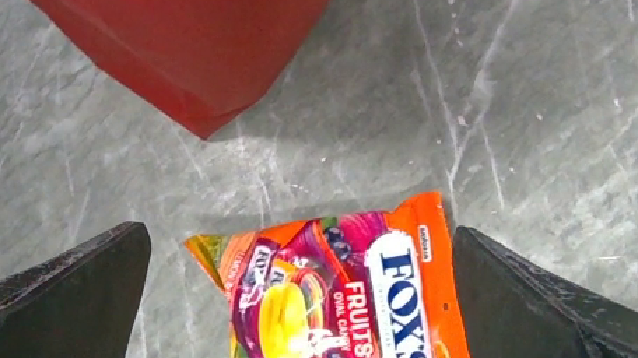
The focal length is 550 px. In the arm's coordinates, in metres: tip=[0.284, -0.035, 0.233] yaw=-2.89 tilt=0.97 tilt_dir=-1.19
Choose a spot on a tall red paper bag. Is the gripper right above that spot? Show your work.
Tall red paper bag: pixel (192, 9)
Where the gripper would land: (385, 232)
Gap right in the picture ≈ -0.050 m
Gap up in the picture ≈ 0.078 m
Picture right, in the arm's axes = (cos(yaw), sin(yaw)) = (cos(-2.89), sin(-2.89)) = (-0.969, -0.249)
Picture up, in the arm's axes = (-sin(yaw), cos(yaw)) = (0.249, -0.969)
Move = gap right · picture right + gap up · picture up = -0.050 · (-0.969, -0.249) + 0.078 · (0.249, -0.969) = (0.068, -0.063) m
New position = tip + move = (0.284, -0.035) + (0.068, -0.063) = (0.352, -0.098) m
Distance to move = √(0.068² + (-0.063)²) = 0.093 m
Lined up (within 0.02 m)? 0.093 ≥ 0.02, so no
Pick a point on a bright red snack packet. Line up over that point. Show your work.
Bright red snack packet: pixel (347, 319)
Where the gripper would land: (385, 232)
Gap right in the picture ≈ -0.022 m
Gap up in the picture ≈ -0.053 m
Picture right, in the arm's axes = (cos(yaw), sin(yaw)) = (cos(-2.89), sin(-2.89)) = (-0.969, -0.249)
Picture up, in the arm's axes = (-sin(yaw), cos(yaw)) = (0.249, -0.969)
Move = gap right · picture right + gap up · picture up = -0.022 · (-0.969, -0.249) + (-0.053) · (0.249, -0.969) = (0.008, 0.057) m
New position = tip + move = (0.284, -0.035) + (0.008, 0.057) = (0.292, 0.022) m
Distance to move = √(0.008² + 0.057²) = 0.058 m
Lined up already (within 0.02 m)? 0.058 ≥ 0.02, so no
